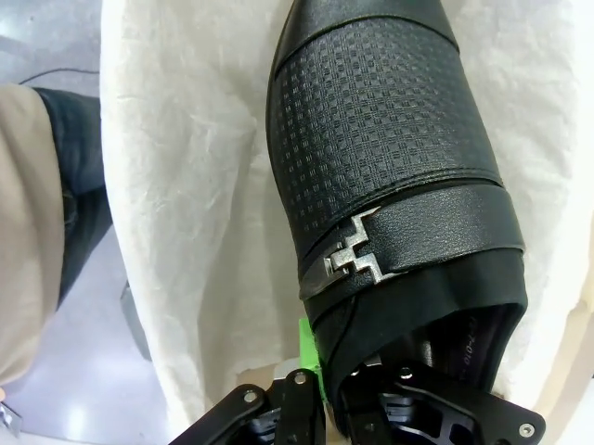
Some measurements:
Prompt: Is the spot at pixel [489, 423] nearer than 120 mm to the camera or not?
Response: Yes

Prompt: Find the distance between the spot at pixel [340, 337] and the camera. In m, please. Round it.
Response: 0.09 m

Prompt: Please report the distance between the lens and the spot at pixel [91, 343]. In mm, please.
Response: 1167 mm

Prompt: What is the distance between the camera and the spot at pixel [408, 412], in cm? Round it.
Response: 10 cm

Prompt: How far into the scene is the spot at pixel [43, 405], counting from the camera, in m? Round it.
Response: 1.25 m

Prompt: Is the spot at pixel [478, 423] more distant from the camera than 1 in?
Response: Yes

